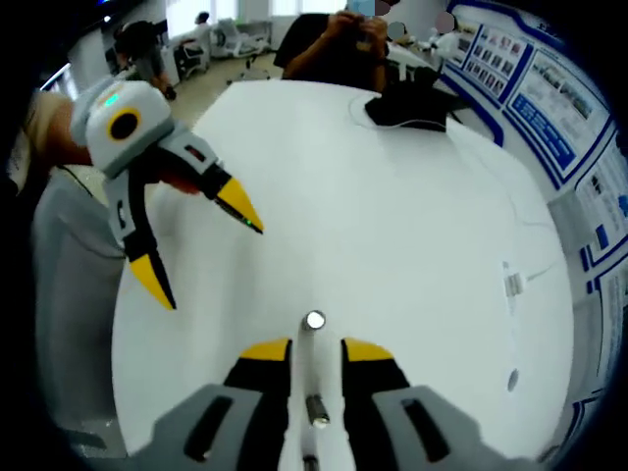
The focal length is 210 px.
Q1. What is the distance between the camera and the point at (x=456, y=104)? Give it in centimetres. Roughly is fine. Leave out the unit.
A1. 30

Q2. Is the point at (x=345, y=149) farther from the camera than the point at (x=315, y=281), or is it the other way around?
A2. point at (x=345, y=149)

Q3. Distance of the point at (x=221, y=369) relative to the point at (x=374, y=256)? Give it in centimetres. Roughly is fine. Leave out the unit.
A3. 20

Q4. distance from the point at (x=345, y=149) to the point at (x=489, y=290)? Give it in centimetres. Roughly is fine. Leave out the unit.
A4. 32

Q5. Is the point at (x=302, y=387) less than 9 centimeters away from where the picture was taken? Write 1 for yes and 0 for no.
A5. 0

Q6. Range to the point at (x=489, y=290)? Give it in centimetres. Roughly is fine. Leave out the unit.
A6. 23

